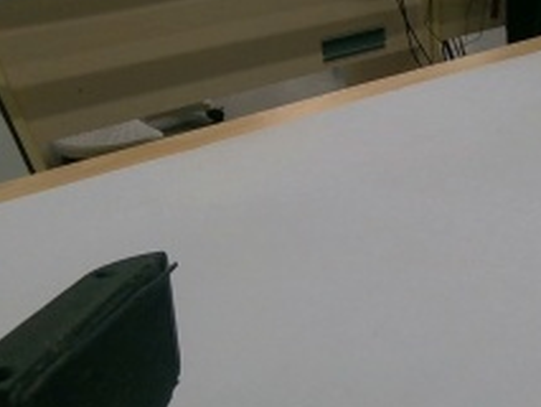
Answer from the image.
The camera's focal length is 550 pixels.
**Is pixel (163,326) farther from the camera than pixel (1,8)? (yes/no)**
no

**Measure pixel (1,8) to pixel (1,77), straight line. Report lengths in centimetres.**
14.4

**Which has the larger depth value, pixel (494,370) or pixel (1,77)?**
pixel (1,77)

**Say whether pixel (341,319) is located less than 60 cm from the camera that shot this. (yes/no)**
yes

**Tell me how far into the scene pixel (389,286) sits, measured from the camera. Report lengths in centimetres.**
25.9

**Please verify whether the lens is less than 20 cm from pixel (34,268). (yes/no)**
no

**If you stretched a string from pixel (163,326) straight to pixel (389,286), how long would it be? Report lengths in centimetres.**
18.6

